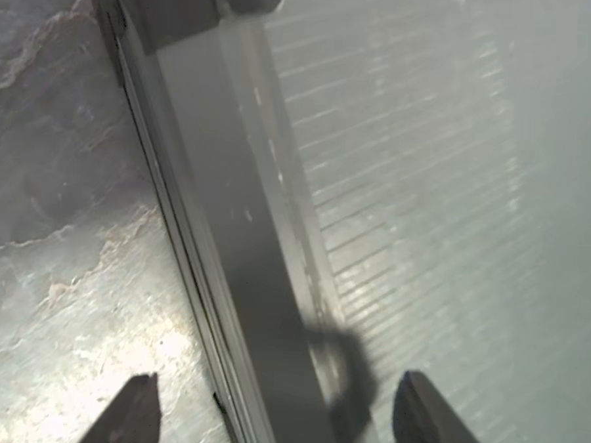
Input: How far is the spot at pixel 590,265 from me, looking through this camera in cm? A rough figure will do. Tell me briefly.
Output: 13 cm or so.
Input: How far is the spot at pixel 157,239 from me, looking through this camera in cm? A rough figure will do. Tell me briefly.
Output: 18 cm or so.
Input: How far is the spot at pixel 450,72 from me, looking through this camera in cm? A rough figure will do. Tell me briefly.
Output: 11 cm or so.
Input: How far is the spot at pixel 257,179 from me, looking through this camera in cm? A rough figure will do. Tell me briefly.
Output: 9 cm or so.
Input: How far is the spot at pixel 335,2 from me, looking through this camera in cm? A rough figure will do. Tell me briefly.
Output: 9 cm or so.
Input: How far is the spot at pixel 390,121 from me, looking through this camera in cm? A rough figure will do. Tell me briefly.
Output: 10 cm or so.
Input: camera to the spot at pixel 297,47 distance pls
(in cm) A rough figure will do. Tell me briefly.
Output: About 9 cm.
